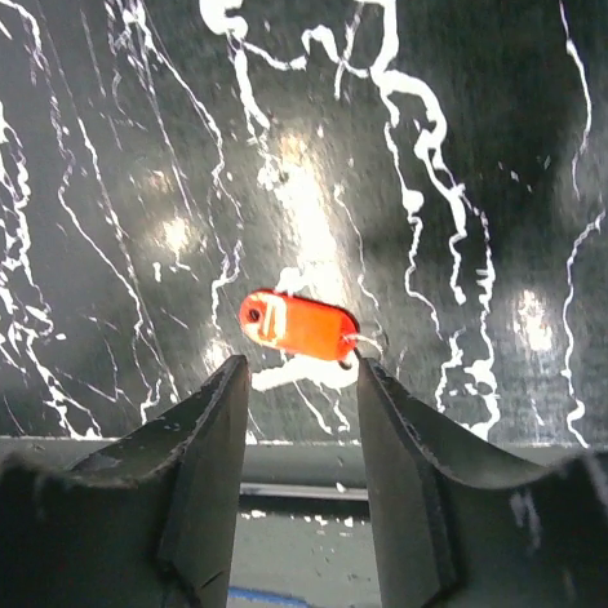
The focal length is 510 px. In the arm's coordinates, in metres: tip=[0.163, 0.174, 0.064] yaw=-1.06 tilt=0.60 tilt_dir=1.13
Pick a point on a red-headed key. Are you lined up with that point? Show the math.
Red-headed key: pixel (293, 324)
Going straight down, the gripper lands at: (354, 304)
Gap right in the image ≈ -0.024 m
Gap up in the image ≈ -0.010 m
Image right, in the arm's axes = (cos(yaw), sin(yaw)) = (cos(-1.06), sin(-1.06)) = (0.489, -0.872)
Image up, in the arm's axes = (-sin(yaw), cos(yaw)) = (0.872, 0.489)
Move = gap right × image right + gap up × image up = -0.024 × (0.489, -0.872) + (-0.010) × (0.872, 0.489) = (-0.020, 0.016) m
New position = tip + move = (0.163, 0.174) + (-0.020, 0.016) = (0.143, 0.190) m
Distance to move = √((-0.020)² + 0.016²) = 0.026 m
Lined up (within 0.02 m)? 0.026 ≥ 0.02, so no
